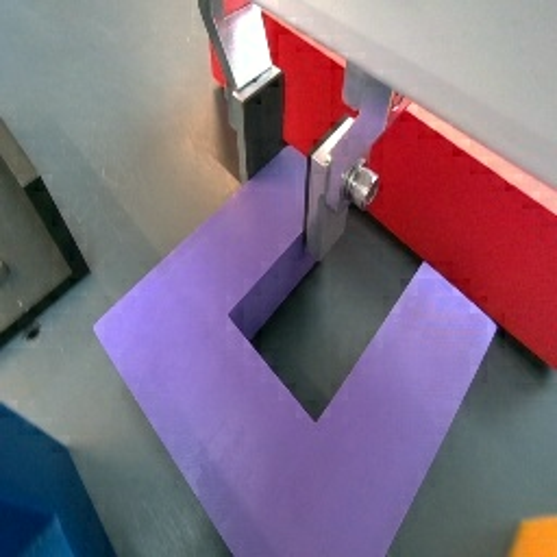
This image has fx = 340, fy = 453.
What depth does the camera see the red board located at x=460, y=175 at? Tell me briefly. 5.4 in or so.
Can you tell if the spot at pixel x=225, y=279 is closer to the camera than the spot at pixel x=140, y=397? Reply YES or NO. NO
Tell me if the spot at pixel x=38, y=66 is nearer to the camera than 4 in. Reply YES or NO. NO
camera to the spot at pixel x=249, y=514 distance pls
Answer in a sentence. It's roughly 4.0 in from the lens.
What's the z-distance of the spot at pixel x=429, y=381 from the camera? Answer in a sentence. I'd say 4.7 in.
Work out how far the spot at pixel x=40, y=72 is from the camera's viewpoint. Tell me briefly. Depth: 9.1 in.
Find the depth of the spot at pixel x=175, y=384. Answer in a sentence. That's 4.6 in.
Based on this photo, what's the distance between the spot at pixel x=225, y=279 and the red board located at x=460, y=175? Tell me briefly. Just about 3.9 in.
